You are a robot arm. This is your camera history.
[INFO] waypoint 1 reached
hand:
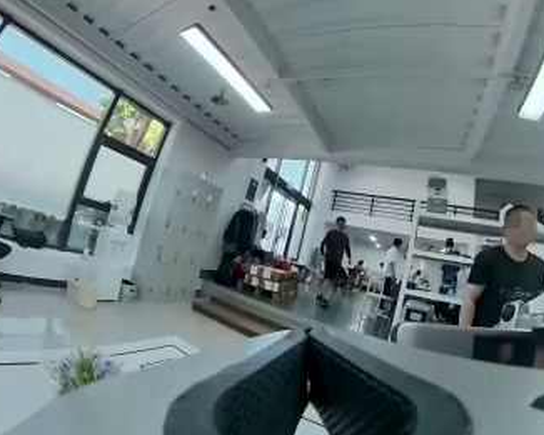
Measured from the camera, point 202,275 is 4.11 m away.
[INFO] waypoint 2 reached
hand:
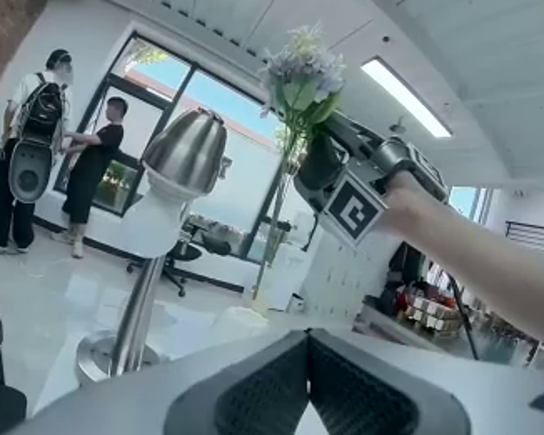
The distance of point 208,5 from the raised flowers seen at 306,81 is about 2.91 m.
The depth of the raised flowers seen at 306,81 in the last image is 0.26 m.
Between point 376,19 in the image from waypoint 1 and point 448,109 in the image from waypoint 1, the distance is 1.28 m.
